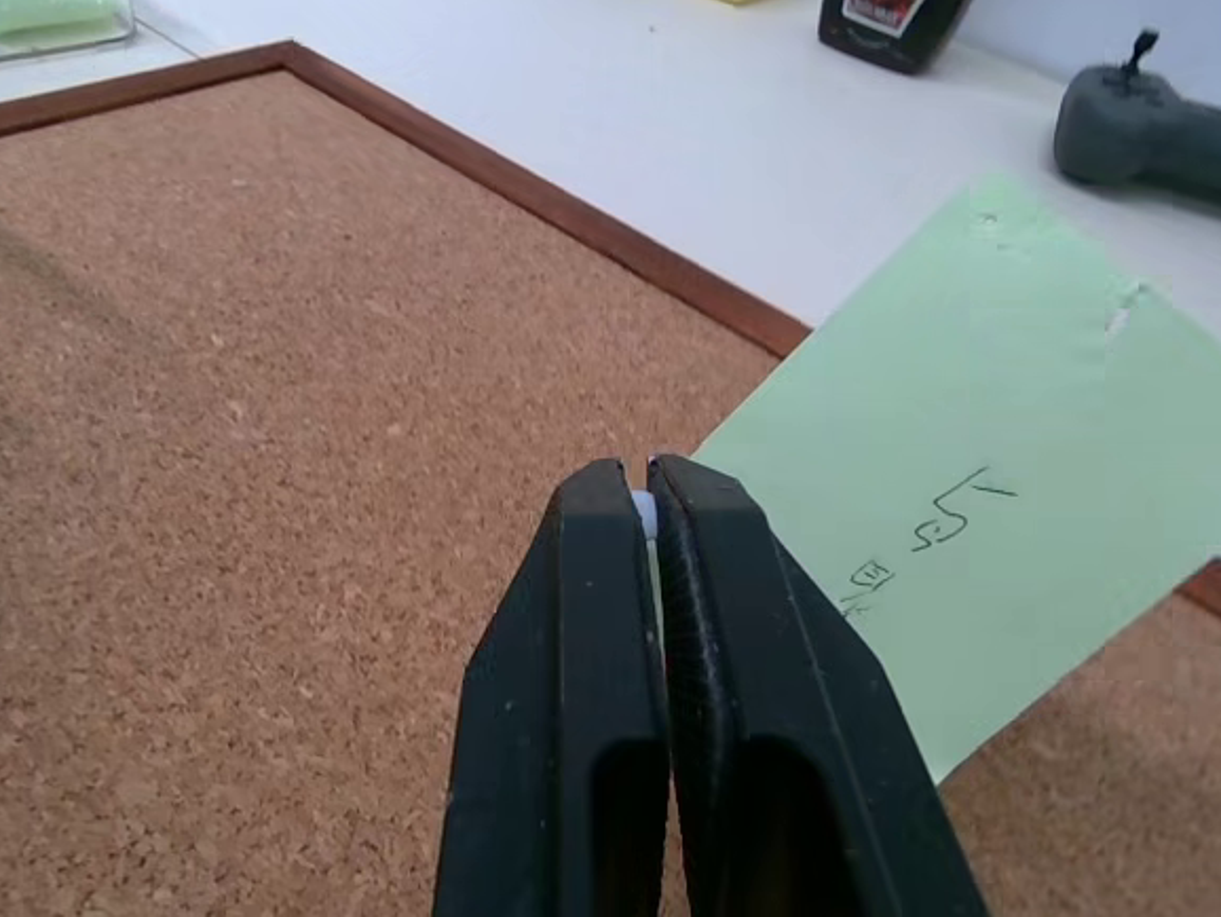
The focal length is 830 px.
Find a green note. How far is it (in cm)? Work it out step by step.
Pixel: (993, 457)
Edge pixels: (861, 288), (1129, 620)
Size in pixels = sqrt((1129 - 861)^2 + (620 - 288)^2) = 427 px
Physical size: about 5.3 cm
Distance from the camera = focal length * physical size / size in pixels = 830 * 5.3 / 427 = 10.3 cm
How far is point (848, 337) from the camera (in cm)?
11.1
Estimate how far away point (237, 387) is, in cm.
19.2
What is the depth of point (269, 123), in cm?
29.0
